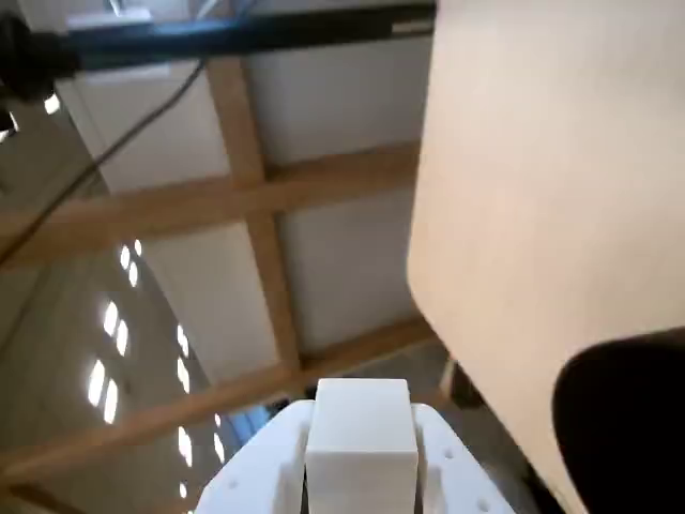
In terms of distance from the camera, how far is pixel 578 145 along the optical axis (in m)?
0.213

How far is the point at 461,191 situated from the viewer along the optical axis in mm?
322

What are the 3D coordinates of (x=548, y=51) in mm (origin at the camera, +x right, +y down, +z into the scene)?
(137, -133, 215)

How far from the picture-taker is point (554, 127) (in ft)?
0.734

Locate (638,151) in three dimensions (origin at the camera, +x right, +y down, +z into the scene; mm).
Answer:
(163, -65, 184)

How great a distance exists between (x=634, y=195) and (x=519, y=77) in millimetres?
103

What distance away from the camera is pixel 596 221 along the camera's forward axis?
0.703ft

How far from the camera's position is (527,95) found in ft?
0.775

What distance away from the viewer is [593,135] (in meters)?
0.203

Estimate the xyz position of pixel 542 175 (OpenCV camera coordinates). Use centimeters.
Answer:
(14.9, -6.9, 24.2)

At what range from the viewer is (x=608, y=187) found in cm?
20.3

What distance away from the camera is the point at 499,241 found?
29.6cm

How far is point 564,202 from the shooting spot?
0.760ft
